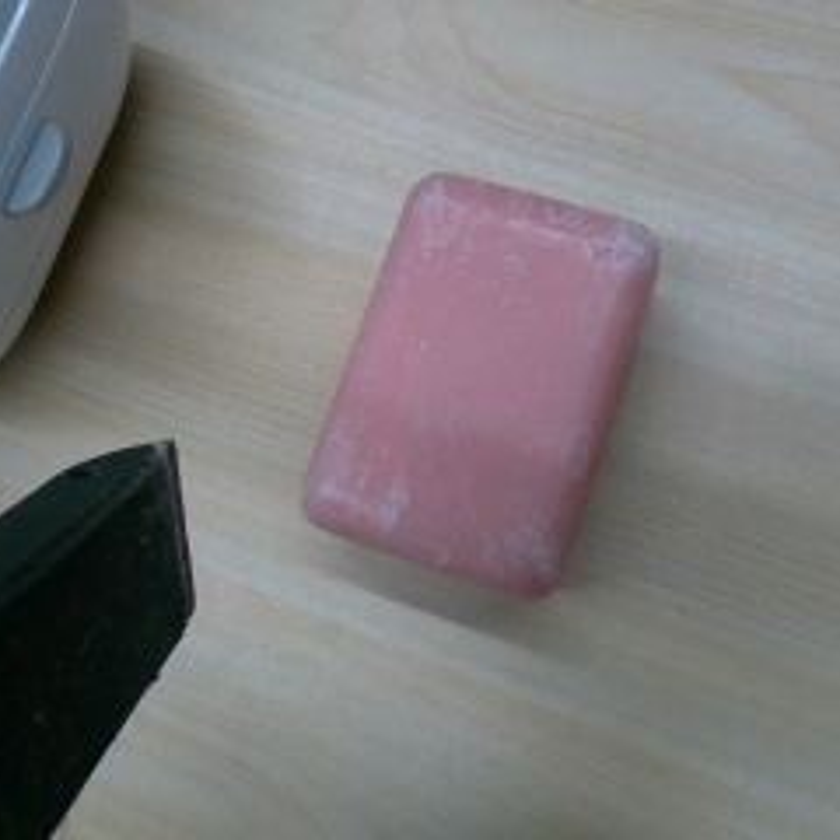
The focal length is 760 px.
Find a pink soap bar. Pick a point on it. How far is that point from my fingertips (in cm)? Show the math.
Where the fingertips would meet: at (548, 463), depth ≈ 11.2 cm
Pink soap bar: at (477, 397), depth ≈ 14.3 cm
Forward = object depth - fingertip depth = 14.3 - 11.2 = 3.1 cm
Right of the fingertips ≈ -1.1 cm
Down from the fingertips ≈ -1.1 cm
Straight-line distance = sqrt(forward^2 + right^2 + down^2) = sqrt(3.1^2 + (-1.1)^2 + (-1.1)^2) = 3.5 cm
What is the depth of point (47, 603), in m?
0.064
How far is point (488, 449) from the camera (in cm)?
14.1
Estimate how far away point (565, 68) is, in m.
0.183
